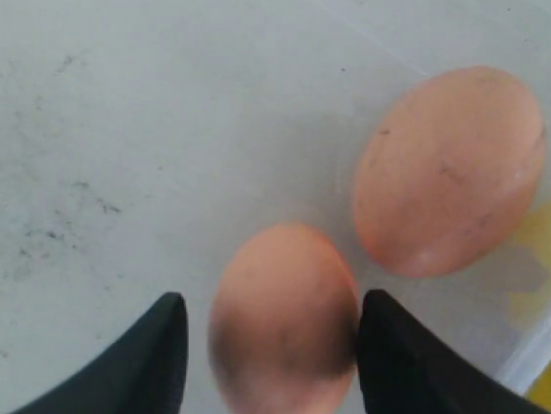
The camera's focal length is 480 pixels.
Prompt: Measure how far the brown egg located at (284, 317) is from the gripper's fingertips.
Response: About 0.3 in from the brown egg located at (284, 317).

